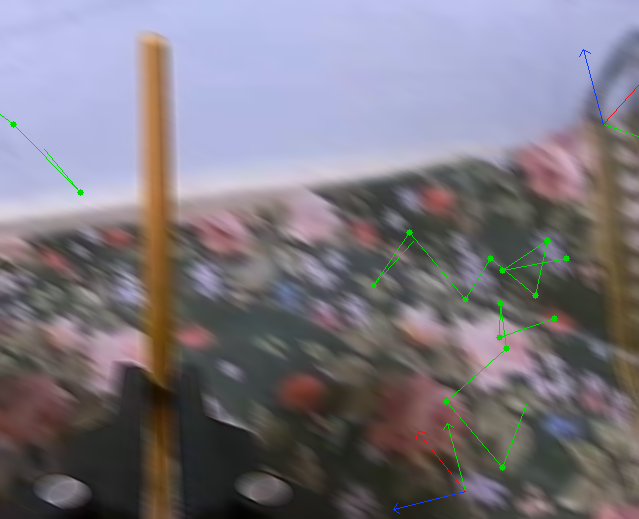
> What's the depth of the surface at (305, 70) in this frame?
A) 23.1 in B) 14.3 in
B
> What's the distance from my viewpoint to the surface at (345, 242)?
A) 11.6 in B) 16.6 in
B
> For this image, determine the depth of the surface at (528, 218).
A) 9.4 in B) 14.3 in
B
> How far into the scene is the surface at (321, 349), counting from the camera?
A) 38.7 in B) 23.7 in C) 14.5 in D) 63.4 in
C
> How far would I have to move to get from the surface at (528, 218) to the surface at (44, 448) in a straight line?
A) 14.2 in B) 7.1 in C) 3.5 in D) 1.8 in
A
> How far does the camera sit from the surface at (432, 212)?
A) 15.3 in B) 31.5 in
A
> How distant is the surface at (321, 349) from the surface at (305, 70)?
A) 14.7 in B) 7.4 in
B
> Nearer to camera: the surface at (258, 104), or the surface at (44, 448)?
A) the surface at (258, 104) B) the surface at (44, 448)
B
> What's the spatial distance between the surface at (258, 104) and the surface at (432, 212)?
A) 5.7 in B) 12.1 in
A
